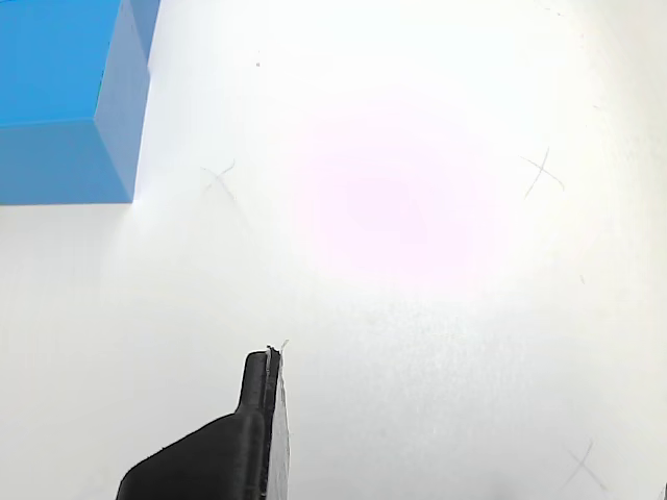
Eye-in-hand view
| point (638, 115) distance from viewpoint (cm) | 25 |
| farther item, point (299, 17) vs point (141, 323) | point (299, 17) |
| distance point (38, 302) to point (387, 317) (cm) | 11 |
